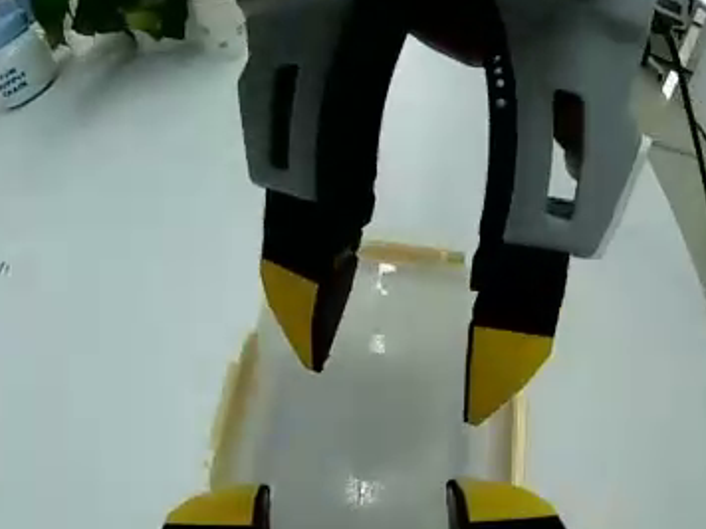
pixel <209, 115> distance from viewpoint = 36.8 centimetres
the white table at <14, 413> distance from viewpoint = 19.9 centimetres
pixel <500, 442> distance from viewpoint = 20.6 centimetres
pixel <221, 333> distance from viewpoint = 24.1 centimetres
